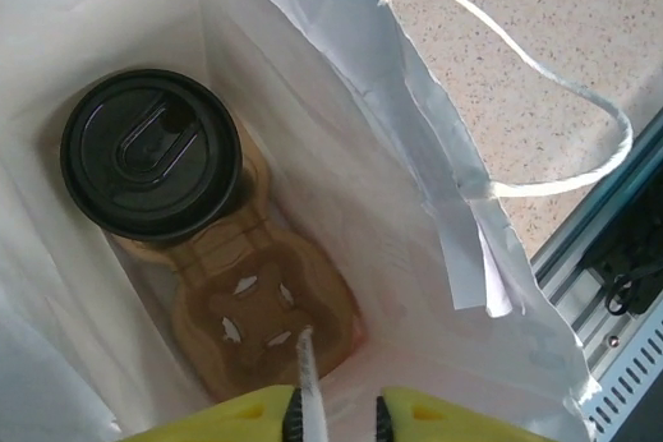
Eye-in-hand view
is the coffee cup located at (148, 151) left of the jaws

yes

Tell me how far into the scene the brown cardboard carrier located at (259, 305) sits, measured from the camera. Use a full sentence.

From the viewpoint of this photo, the brown cardboard carrier located at (259, 305) is 350 mm away.

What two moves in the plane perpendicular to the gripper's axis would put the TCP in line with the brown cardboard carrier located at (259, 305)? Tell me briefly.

Go 55 mm left and 135 mm down.

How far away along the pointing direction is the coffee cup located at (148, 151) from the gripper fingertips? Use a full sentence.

To be level with the coffee cup located at (148, 151), the gripper must still advance 164 mm.

